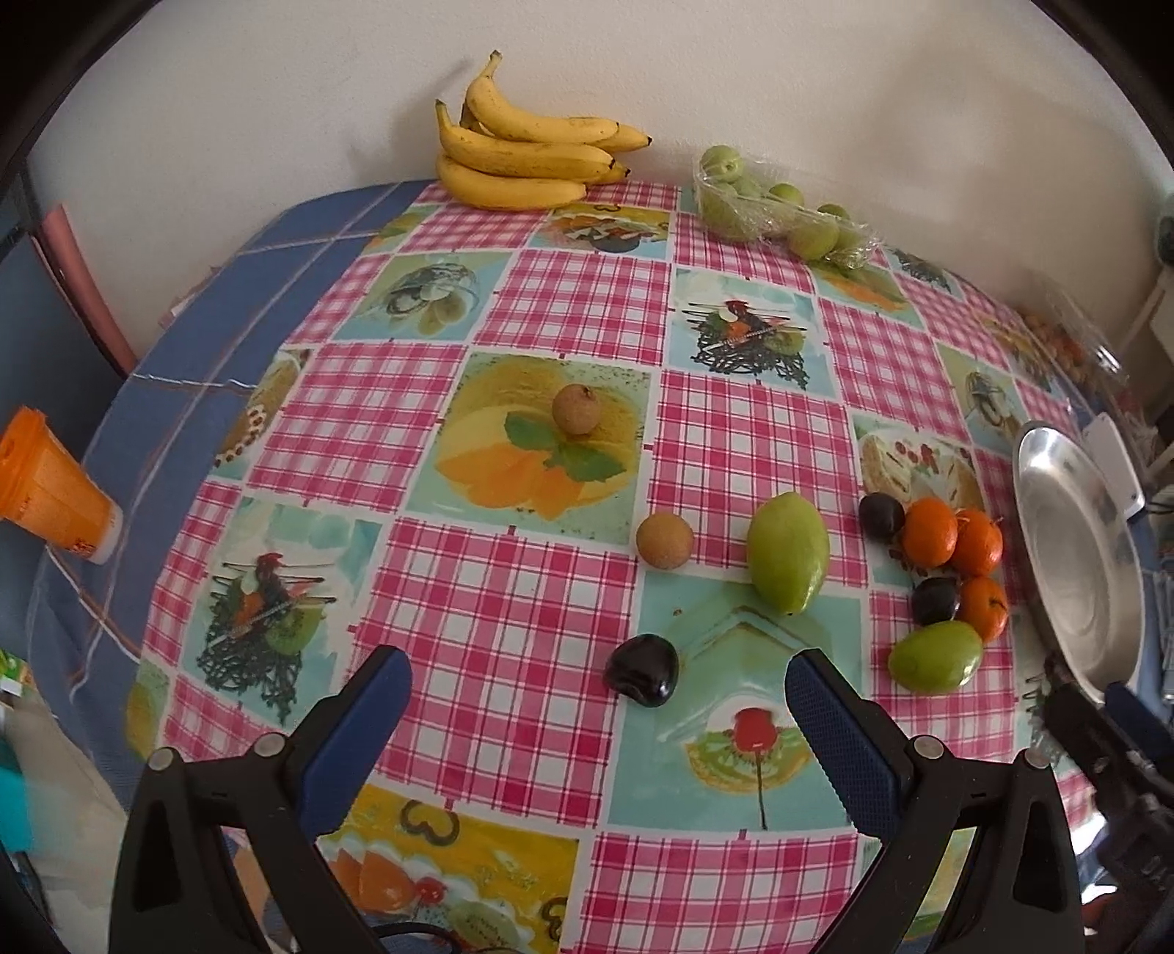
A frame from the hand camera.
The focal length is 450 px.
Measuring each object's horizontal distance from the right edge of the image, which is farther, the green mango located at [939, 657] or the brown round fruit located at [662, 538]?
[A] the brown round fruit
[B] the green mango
[A]

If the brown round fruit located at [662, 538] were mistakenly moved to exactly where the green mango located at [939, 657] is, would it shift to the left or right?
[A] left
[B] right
[B]

